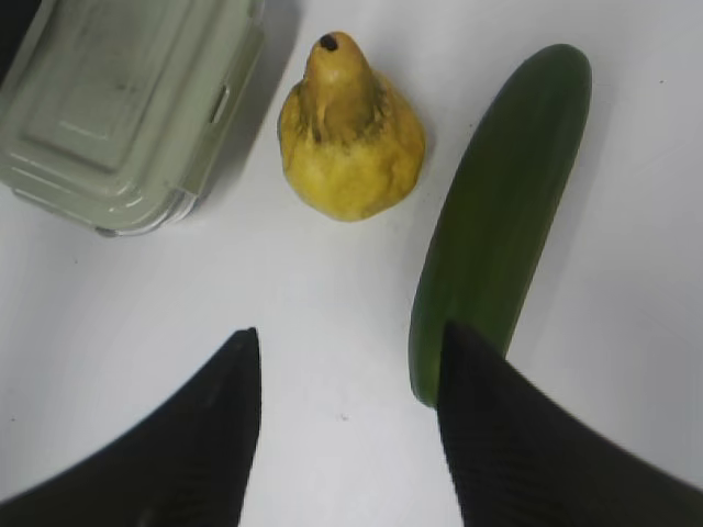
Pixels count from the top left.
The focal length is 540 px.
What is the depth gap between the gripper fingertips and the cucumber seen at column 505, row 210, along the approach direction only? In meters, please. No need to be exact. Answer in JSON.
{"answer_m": 0.12}
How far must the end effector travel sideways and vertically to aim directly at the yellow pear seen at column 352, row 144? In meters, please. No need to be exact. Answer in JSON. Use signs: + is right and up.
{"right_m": 0.00, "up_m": 0.02}
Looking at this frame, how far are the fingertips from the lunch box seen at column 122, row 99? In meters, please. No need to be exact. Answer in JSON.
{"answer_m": 0.19}
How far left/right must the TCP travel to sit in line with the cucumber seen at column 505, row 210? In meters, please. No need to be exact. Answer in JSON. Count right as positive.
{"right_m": 0.07}
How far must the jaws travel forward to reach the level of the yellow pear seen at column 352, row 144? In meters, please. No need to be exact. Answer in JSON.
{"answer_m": 0.12}
